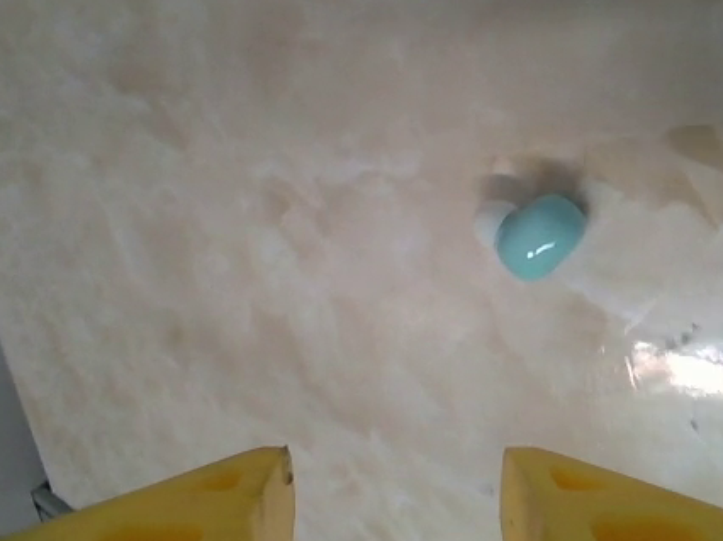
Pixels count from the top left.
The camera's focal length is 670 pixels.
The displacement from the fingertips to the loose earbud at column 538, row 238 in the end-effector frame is 3.1 centimeters right, 0.7 centimeters up and 6.2 centimeters forward.
